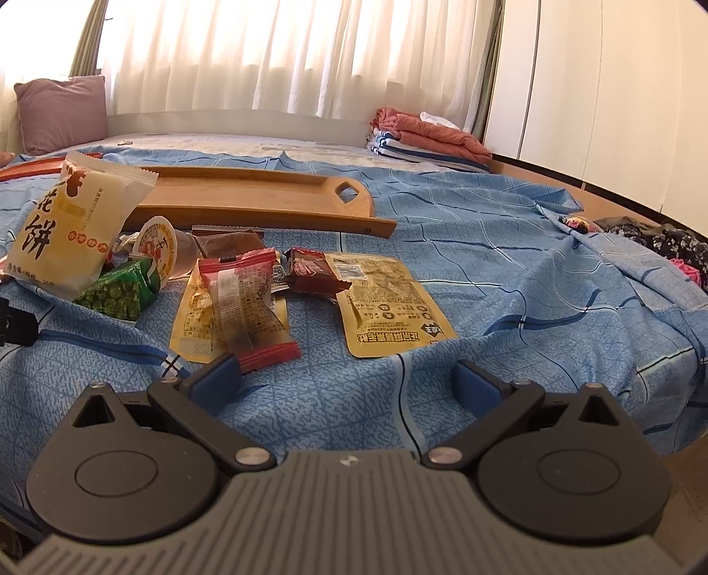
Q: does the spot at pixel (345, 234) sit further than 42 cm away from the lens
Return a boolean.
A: false
